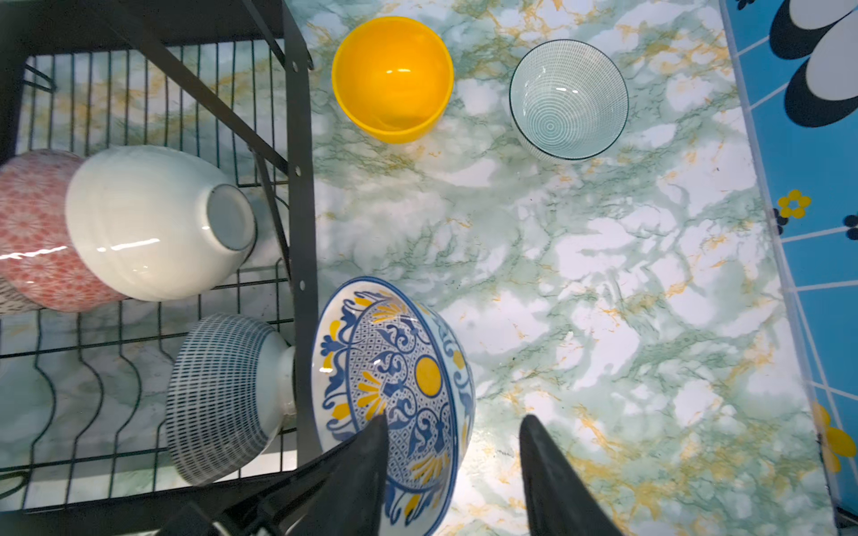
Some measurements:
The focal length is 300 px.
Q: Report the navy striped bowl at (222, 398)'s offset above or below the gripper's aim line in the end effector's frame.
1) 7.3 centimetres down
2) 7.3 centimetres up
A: 1
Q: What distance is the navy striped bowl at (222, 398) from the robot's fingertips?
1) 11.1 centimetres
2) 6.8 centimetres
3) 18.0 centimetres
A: 3
